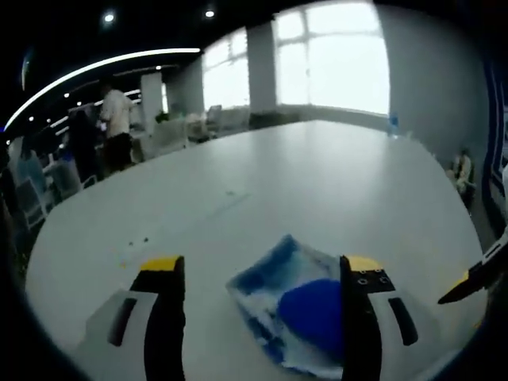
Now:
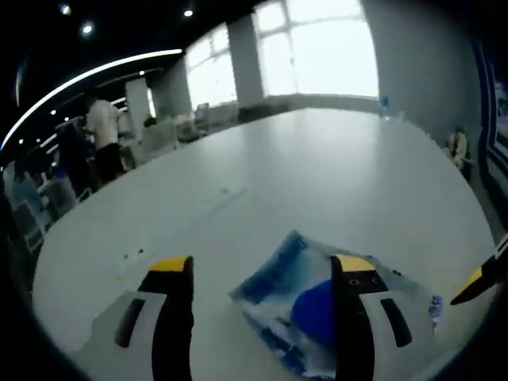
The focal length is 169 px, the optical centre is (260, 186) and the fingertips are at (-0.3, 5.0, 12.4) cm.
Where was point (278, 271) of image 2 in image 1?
[271, 268]
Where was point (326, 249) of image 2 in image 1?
[315, 253]
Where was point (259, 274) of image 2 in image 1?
[253, 269]
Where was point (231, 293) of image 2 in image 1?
[228, 283]
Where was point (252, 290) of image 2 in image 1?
[245, 282]
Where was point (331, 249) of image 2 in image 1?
[319, 254]
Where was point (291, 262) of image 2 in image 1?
[283, 262]
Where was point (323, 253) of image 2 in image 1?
[312, 257]
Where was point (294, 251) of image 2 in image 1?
[286, 252]
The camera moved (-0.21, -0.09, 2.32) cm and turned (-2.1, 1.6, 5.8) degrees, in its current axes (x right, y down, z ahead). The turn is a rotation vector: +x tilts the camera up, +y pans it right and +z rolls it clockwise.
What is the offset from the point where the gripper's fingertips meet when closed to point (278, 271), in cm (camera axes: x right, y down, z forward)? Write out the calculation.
In image 1: (271, 268)
Lens distortion: small
Corrected for the turn = (271, 268) rotated by (2.1, -1.6, -5.8) degrees = (274, 259)
Disparity in y = 259 − 271 = -12 px
Pixels from centre = 259 − 186 = 73 px
Depth = (focal length × move down − pixels from centre × move ahead) / disparity = (169 × (-0.09) − 73 × 2.32) / (-12) = (-15.21 − 169.36) / (-12) = -184.57 / (-12) = 15.4 cm
Right of the camera ≈ 1.8 cm
Down from the camera ≈ 8.6 cm
Offset = (right, down, depth) − fingertips = (1.8, 8.6, 15.4) − (-0.3, 5.0, 12.4) = (2.1, 3.6, 3.0) cm
Would closing now pinch that exact spot? no
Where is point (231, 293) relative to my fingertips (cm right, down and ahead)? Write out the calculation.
In image 1: (228, 283)
Lens distortion: too large to triangulate
Depth by eye ≈ 13.2 cm
Right of the camera ≈ -2.7 cm
Down from the camera ≈ 9.9 cm
Offset = (right, down, depth) − fingertips = (-2.7, 9.9, 13.2) − (-0.3, 5.0, 12.4) = (-2.4, 4.9, 0.8) cm
Would closing now pinch that exact spot? no
